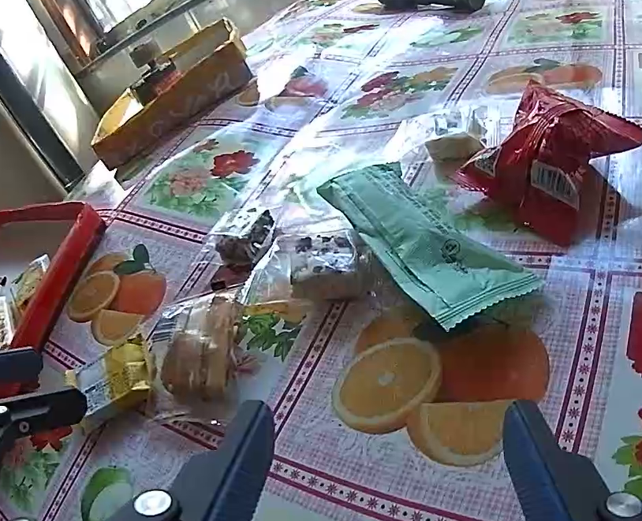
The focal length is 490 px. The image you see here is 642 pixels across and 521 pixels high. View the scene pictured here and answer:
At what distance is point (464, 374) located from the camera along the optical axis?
0.596ft

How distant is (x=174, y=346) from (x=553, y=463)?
19.9cm

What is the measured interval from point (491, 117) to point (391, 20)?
0.29 meters

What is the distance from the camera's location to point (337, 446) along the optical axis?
185 mm

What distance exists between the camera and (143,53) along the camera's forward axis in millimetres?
474

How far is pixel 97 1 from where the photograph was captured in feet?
6.05

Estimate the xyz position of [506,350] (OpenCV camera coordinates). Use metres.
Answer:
(0.073, 0.035, 0.179)

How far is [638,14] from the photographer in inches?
13.20

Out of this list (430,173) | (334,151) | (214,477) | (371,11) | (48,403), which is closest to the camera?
(214,477)

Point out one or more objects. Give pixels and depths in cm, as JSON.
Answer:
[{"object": "green packet", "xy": [431, 241], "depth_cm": 21.2}, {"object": "red packet", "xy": [549, 156], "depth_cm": 19.8}]

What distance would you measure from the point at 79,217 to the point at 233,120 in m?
0.17

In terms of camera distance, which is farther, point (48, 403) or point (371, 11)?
point (371, 11)

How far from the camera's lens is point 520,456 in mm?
93

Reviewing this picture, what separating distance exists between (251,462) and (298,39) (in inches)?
20.28

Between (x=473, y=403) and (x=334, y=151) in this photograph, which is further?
(x=334, y=151)

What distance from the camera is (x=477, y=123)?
10.84 inches

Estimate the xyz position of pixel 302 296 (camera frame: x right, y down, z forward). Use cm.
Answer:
(-0.9, 1.8, 23.8)

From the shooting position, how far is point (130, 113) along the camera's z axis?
2.095 ft
